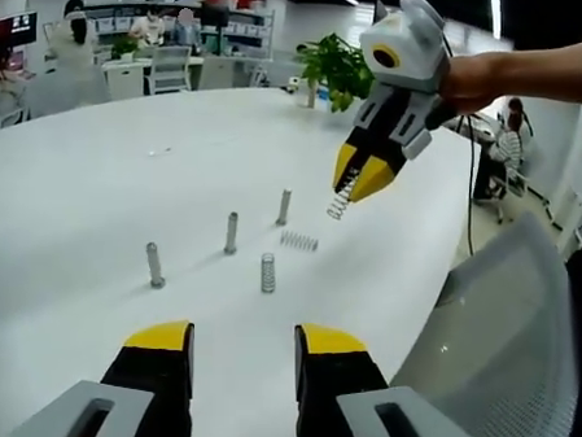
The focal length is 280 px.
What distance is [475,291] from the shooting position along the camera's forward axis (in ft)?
1.056

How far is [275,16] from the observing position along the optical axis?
5.747 metres

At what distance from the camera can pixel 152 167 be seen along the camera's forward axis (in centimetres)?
47.9

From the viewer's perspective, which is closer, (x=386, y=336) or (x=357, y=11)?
(x=386, y=336)

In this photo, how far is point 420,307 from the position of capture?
1.055ft

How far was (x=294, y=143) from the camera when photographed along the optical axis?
0.720 meters

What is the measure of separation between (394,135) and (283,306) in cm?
20.9

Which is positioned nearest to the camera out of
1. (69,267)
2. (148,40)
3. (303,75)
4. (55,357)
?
(55,357)

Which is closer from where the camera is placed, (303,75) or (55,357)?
(55,357)

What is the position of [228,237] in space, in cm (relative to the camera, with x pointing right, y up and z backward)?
(-7.6, -2.4, -32.8)

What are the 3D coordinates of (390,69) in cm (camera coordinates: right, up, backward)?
(9.7, 13.4, -21.5)

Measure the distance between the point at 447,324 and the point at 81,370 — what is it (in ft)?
1.386

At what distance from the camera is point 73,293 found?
0.225 metres

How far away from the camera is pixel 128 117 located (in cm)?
71.5

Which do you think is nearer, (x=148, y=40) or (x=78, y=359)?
(x=78, y=359)

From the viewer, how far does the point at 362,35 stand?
0.201m

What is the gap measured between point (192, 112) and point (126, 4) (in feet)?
17.167

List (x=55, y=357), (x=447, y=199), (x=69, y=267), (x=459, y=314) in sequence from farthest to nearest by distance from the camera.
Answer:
1. (x=447, y=199)
2. (x=459, y=314)
3. (x=69, y=267)
4. (x=55, y=357)

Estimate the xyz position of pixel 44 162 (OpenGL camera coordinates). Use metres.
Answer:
(-0.543, 0.117, -0.417)

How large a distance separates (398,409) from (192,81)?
3.530m

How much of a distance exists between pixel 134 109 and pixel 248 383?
931mm

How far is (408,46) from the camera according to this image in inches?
7.03

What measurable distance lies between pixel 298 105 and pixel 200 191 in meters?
0.845
